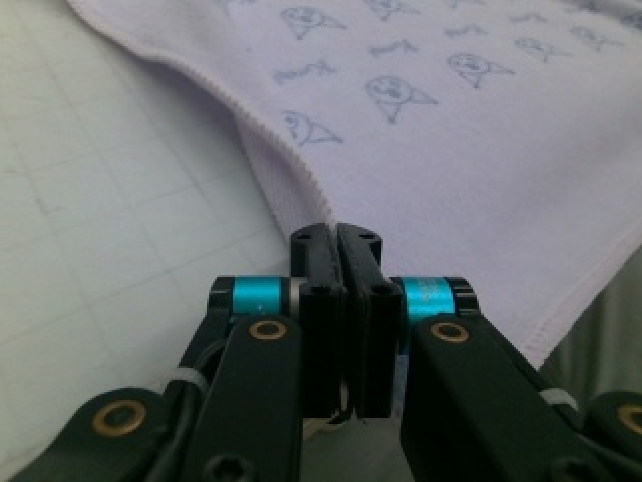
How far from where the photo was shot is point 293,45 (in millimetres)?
188

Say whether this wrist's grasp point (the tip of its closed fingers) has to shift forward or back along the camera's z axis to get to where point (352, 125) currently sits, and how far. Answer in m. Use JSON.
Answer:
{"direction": "forward", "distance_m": 0.050}

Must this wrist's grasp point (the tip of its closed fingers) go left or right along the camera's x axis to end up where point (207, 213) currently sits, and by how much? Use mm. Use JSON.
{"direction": "left", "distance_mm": 34}

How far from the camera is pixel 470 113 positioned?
0.186 metres

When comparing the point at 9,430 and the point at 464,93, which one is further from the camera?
the point at 464,93

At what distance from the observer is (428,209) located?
13.9 cm

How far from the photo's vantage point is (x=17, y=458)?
0.254 ft

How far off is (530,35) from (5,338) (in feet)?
0.922

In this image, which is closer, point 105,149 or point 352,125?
point 105,149

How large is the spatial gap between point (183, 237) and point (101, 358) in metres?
0.038

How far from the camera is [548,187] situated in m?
0.169

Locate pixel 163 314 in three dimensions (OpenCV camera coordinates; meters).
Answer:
(-0.038, 0.018, 0.102)

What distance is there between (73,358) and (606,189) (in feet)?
0.628

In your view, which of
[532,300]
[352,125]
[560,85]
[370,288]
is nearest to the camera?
[370,288]

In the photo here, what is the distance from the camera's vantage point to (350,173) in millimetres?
143

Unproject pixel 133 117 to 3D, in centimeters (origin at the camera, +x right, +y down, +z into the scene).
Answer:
(-6.2, -4.1, 14.0)

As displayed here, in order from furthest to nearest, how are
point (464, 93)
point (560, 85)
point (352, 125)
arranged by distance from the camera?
point (560, 85) → point (464, 93) → point (352, 125)

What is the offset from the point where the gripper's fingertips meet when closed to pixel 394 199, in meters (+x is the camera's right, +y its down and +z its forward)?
(0.021, -0.020, 0.024)

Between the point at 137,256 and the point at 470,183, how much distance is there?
4.43 inches

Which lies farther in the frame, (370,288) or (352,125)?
(352,125)

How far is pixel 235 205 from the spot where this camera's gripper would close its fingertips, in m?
0.034

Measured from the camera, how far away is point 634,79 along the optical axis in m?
0.242

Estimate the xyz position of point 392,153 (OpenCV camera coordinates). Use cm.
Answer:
(2.5, -3.1, 15.8)

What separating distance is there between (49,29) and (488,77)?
0.620 ft

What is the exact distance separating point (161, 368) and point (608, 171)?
0.611 feet

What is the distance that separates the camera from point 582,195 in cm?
17.1

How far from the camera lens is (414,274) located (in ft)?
0.380
